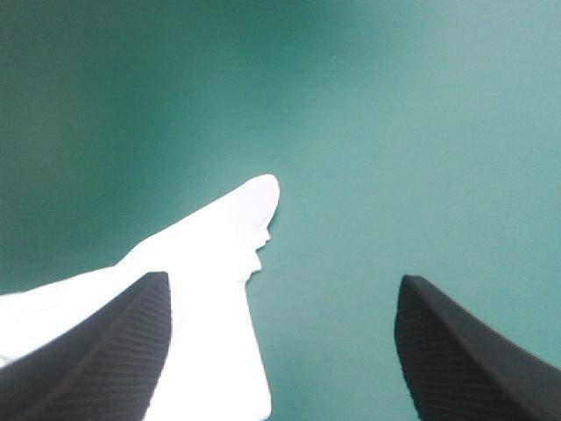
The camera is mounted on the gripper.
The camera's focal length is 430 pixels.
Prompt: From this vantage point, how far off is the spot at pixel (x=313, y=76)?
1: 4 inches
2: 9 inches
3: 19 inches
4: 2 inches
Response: 3

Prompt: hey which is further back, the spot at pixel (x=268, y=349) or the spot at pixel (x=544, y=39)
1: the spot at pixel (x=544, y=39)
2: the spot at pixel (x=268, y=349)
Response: 1

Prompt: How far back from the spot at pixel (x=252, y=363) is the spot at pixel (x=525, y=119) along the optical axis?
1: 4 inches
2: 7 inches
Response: 1

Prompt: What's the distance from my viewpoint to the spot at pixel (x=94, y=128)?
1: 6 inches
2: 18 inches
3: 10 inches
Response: 2

